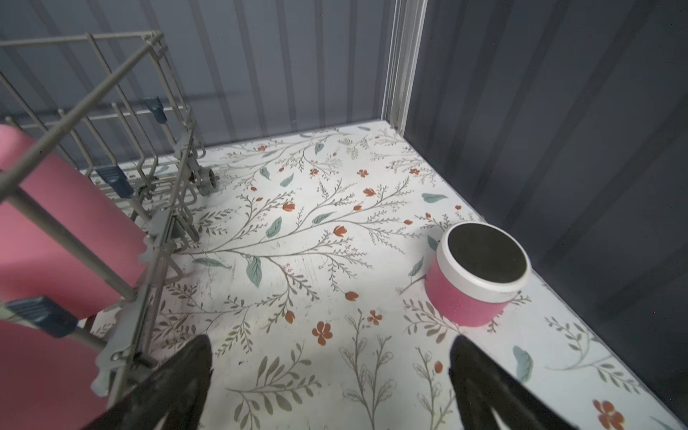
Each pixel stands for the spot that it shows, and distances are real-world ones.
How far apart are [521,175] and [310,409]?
303 millimetres

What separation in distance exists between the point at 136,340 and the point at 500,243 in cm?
24.2

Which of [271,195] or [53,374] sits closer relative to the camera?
[53,374]

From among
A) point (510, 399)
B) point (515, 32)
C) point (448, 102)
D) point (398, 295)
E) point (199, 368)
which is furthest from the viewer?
point (448, 102)

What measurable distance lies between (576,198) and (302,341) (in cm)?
27.8

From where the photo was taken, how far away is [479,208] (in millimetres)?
344

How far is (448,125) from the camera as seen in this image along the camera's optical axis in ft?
1.220

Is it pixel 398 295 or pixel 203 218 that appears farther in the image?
pixel 203 218

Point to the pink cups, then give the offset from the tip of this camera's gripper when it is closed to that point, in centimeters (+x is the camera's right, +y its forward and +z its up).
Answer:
(90, 214), offset (-15.9, 6.6, 4.7)

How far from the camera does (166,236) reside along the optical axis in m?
0.171

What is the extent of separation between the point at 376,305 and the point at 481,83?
0.283m

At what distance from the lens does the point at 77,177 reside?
0.504ft

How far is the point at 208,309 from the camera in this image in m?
0.215

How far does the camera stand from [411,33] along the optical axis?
0.392m

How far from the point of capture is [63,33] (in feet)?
0.992

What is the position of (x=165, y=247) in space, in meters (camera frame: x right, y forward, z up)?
(-0.115, 0.168, -0.025)

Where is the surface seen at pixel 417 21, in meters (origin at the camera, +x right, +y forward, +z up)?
(0.135, 0.379, 0.276)

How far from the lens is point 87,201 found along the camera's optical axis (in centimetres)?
15.8
